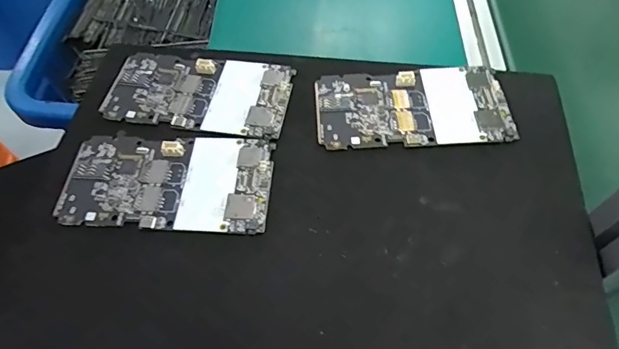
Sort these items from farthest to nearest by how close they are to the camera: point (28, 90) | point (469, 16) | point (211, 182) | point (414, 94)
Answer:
point (28, 90)
point (469, 16)
point (414, 94)
point (211, 182)

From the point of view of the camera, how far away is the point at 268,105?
30.2 centimetres

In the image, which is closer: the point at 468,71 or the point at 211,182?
the point at 211,182

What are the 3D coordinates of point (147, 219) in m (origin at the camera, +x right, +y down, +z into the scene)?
(-0.097, 0.027, 0.258)

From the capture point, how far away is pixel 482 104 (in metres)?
0.298

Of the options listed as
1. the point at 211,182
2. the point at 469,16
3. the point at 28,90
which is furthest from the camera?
the point at 28,90

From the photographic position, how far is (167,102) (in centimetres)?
30.8

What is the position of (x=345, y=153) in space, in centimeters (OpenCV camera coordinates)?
(2.4, -1.4, 28.6)

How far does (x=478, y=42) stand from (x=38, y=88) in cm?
58.7

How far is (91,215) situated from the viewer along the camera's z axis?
26.3cm

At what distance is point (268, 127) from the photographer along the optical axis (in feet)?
0.956

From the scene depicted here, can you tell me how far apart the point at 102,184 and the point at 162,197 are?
41 mm

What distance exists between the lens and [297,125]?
29.6 centimetres

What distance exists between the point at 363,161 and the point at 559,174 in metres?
0.123

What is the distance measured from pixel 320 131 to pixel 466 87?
11.1cm

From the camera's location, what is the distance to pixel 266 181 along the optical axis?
0.889 feet

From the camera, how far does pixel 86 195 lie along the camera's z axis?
0.272 meters

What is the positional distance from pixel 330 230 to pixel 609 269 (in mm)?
155

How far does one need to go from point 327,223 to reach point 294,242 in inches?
0.91

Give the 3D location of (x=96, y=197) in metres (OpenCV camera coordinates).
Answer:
(-0.134, 0.015, 0.271)

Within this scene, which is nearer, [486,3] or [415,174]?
[415,174]

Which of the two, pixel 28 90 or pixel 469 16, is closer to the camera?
pixel 469 16

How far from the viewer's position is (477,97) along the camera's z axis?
0.988 feet
